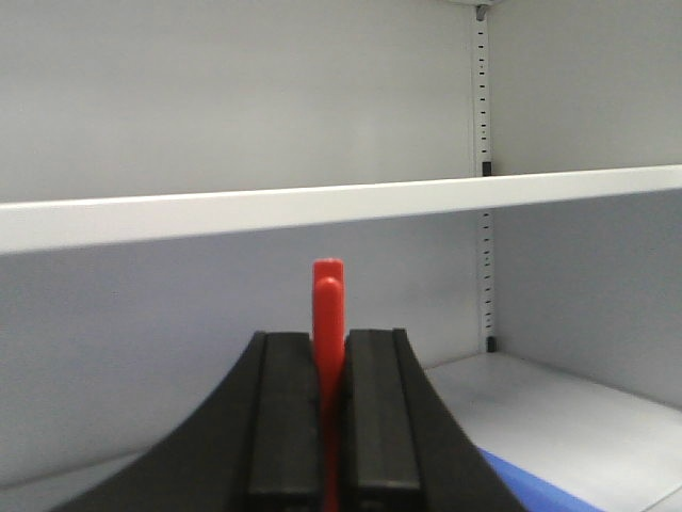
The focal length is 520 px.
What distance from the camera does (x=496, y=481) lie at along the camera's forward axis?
69 millimetres

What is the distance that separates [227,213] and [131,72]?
392 millimetres

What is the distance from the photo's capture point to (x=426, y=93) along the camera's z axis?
2.450 feet

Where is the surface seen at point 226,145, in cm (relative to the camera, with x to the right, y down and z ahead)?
(-11.7, -10.3, 60.7)

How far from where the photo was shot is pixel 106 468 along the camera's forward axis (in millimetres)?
532

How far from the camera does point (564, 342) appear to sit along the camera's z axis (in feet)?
2.40

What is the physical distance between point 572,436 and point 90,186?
0.57 m

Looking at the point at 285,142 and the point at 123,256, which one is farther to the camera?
the point at 285,142

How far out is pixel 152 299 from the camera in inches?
22.50

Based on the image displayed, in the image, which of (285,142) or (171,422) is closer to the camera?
(171,422)

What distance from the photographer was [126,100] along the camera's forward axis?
551 mm

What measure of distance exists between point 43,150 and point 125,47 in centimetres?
13.5

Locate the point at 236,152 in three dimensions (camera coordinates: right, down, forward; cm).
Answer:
(-10.7, -9.6, 61.3)

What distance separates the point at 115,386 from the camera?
55.8cm

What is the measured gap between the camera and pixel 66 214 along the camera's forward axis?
0.659 ft

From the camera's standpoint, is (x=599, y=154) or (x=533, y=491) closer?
(x=533, y=491)

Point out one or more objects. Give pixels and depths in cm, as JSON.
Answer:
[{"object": "red spoon", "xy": [328, 309], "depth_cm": 10.3}]

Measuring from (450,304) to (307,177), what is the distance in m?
0.30
